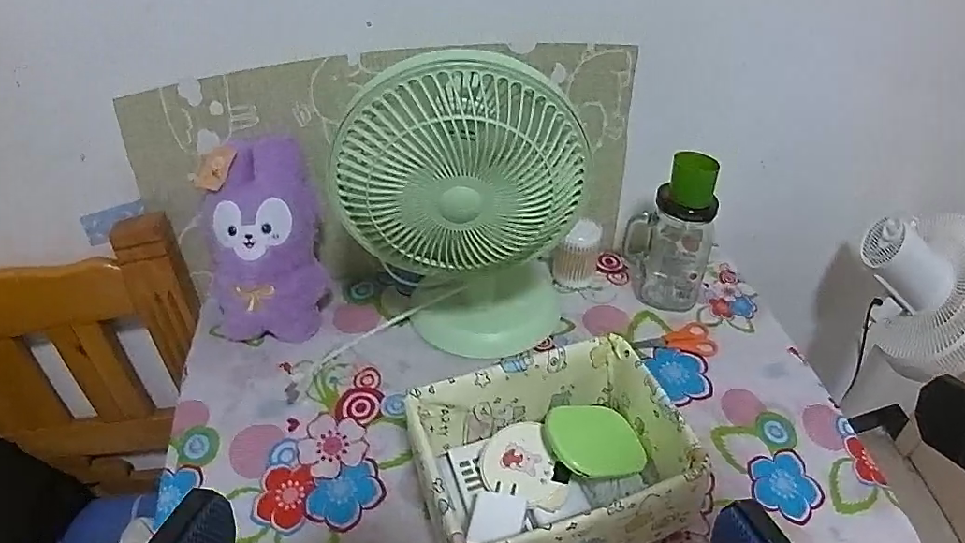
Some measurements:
Input: With sorted(objs, key=lambda o: -o.x), would the purple plush rabbit at 257,223 appear before or after a detection at the image's centre column?
Output: after
Input: If the mint-green desk fan at 460,155 and the green lid at 694,172 swapped places, would the mint-green desk fan at 460,155 end up farther right in the picture?
Output: yes
Input: To separate the green lid at 694,172 from the purple plush rabbit at 257,223 by inserting the gripper between them, on which side of the green lid at 694,172 does it enter in the image, right or left?
Output: left
